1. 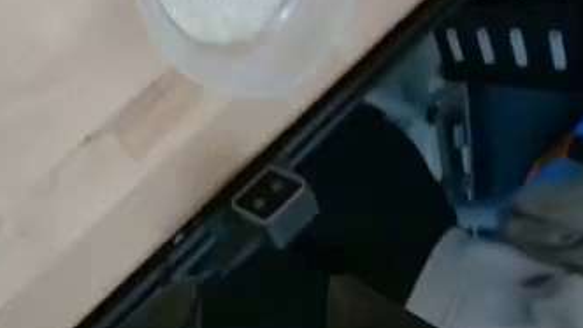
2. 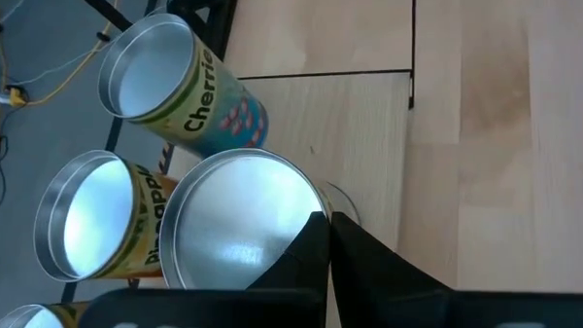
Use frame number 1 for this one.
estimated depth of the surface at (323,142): 47 centimetres
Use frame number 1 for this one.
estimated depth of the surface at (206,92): 39 centimetres
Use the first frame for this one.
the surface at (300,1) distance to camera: 39 centimetres
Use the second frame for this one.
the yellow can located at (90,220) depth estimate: 16 centimetres
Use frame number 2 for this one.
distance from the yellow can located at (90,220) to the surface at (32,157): 219 centimetres
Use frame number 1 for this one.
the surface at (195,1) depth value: 35 centimetres
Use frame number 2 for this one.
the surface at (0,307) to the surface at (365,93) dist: 212 centimetres
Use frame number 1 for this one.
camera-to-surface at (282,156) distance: 44 centimetres
